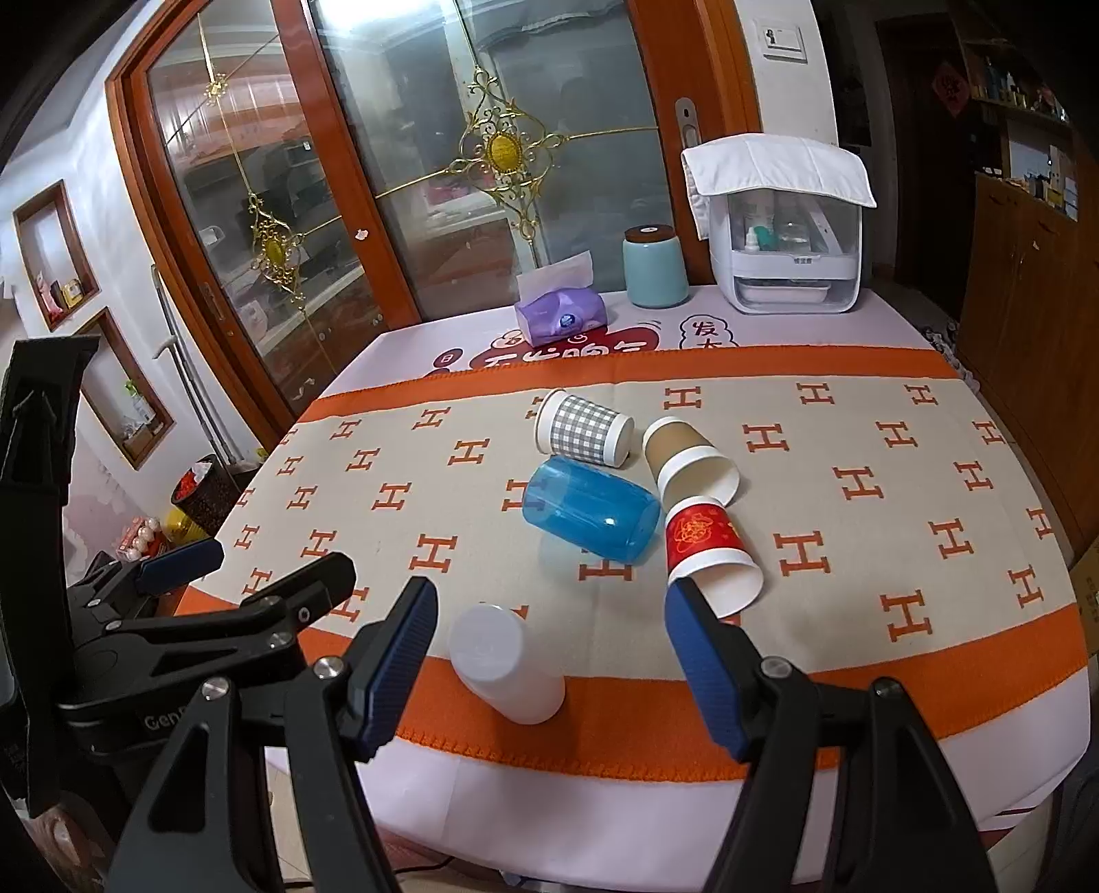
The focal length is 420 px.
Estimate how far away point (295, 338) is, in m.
1.421
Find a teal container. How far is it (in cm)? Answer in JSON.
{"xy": [650, 249], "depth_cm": 60.8}
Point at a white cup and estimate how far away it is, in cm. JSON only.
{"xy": [498, 659], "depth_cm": 22.0}
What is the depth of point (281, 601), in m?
0.103
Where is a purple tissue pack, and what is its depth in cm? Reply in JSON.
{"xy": [558, 314], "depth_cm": 64.3}
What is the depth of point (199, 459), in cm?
122.6
